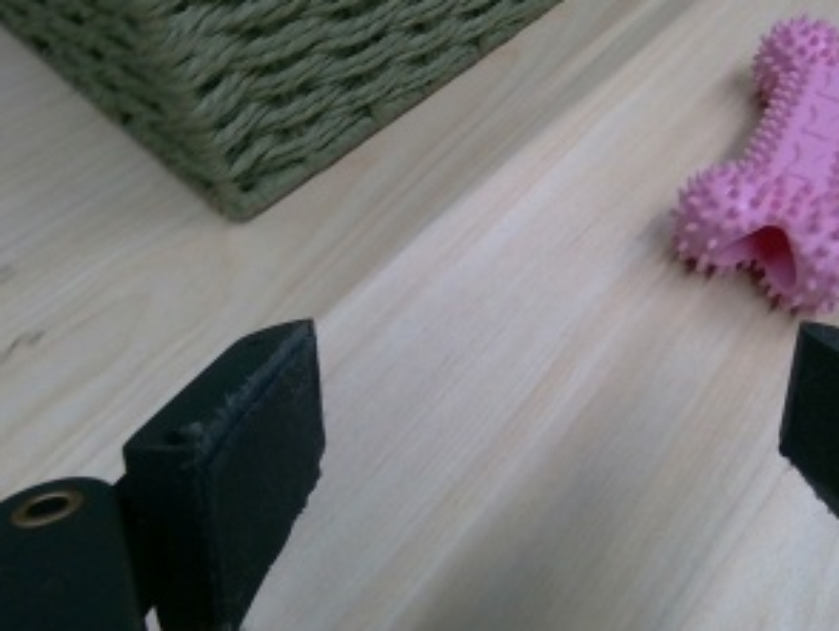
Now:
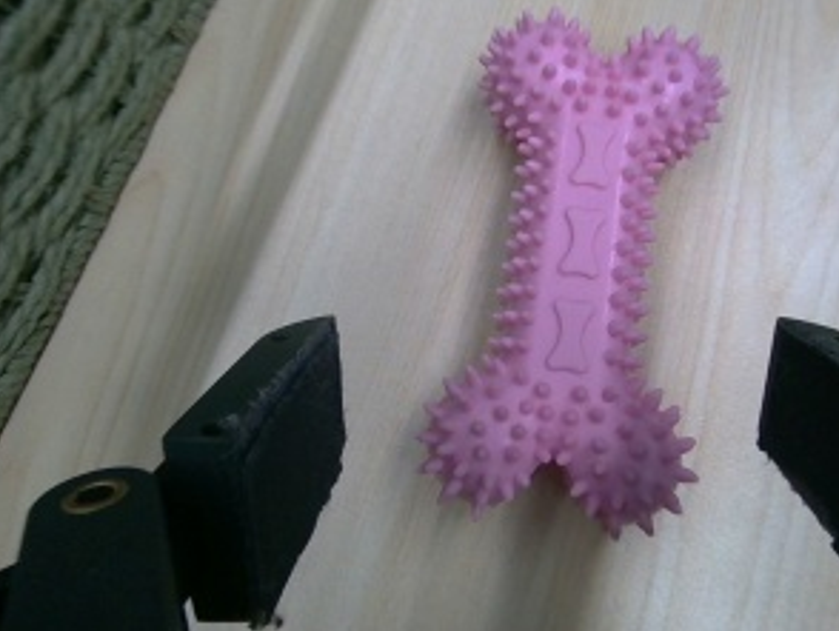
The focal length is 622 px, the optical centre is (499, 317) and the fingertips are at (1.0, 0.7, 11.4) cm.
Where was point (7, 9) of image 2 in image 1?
out of view
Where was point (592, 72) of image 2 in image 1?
out of view
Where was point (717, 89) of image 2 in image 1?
out of view
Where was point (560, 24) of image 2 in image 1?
[825, 25]
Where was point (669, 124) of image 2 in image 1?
out of view
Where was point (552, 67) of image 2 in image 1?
[816, 39]
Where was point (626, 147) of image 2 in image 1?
out of view
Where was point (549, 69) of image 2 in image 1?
[814, 40]
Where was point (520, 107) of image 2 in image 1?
[787, 56]
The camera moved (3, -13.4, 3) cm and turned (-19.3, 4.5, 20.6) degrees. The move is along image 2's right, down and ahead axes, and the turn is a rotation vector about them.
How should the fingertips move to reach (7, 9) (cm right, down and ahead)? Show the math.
Match in image 1: out of view, so can't triangulate
Estimated depth ≈ 12.1 cm
Right of the camera ≈ -9.7 cm
Down from the camera ≈ -6.1 cm
From the fingertips = (right, down, depth) − fingertips = (-9.7, -6.1, 12.1) − (1.0, 0.7, 11.4) = (-10.7, -6.8, 0.7) cm
Between the fingers? no
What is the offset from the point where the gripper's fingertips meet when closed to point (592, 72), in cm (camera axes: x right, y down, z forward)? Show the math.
Match in image 1: out of view, so can't triangulate
Estimated depth ≈ 14.1 cm
Right of the camera = (x − centre x) × depth ÷ focal length = (592 − 499) × 14.1 ÷ 622 = 2.1 cm
Down from the camera = (y − centre y) × depth ÷ focal length = (72 − 317) × 14.1 ÷ 622 = -5.6 cm
From the fingertips = (right, down, depth) − fingertips = (2.1, -5.6, 14.1) − (1.0, 0.7, 11.4) = (1.1, -6.3, 2.7) cm
Between the fingers? no
